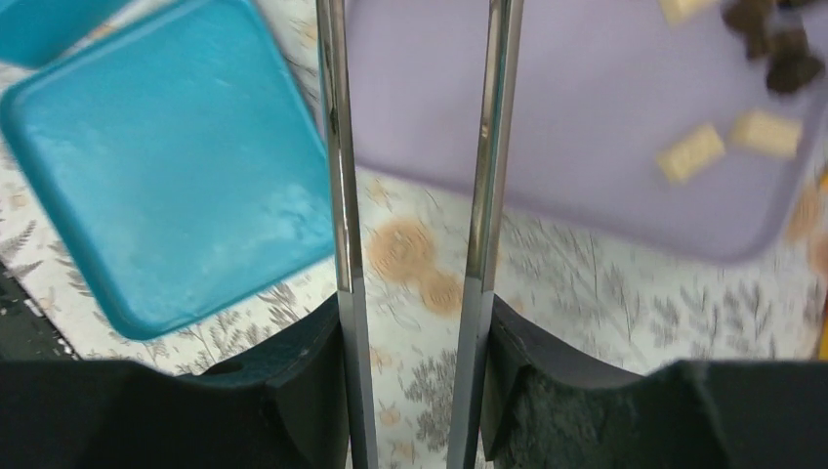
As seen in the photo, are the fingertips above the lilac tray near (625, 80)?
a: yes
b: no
b
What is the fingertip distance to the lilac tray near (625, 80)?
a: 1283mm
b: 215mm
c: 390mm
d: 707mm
b
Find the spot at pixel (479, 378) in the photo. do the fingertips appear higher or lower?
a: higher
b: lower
a
